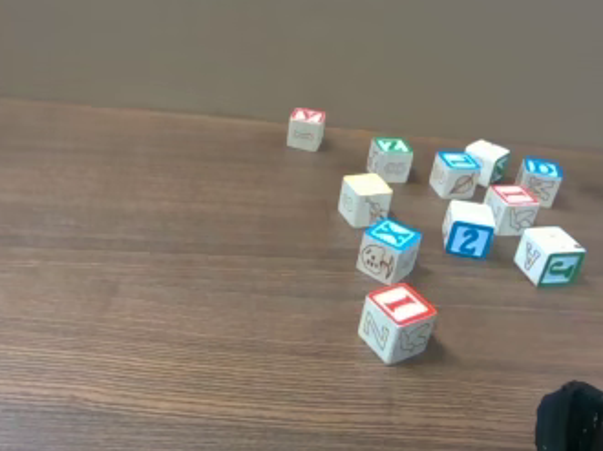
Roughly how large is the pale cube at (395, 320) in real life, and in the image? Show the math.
Actual size ≈ 4.6 cm
Endpoints: (368, 294), (424, 349)
Size in the image = √((424 - 368)² + (349 - 294)²) = 78 px
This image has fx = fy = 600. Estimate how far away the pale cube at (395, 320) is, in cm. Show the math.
Depth = focal length × actual size / size in the image = 600 × 4.6 / 78 = 35.4 cm
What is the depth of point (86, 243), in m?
0.408
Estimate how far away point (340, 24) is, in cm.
57.3
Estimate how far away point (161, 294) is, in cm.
37.1
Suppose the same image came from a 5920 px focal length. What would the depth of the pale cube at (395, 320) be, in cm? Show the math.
Depth = focal length × actual size / size in the image = 5920 × 4.6 / 78 = 349.1 cm
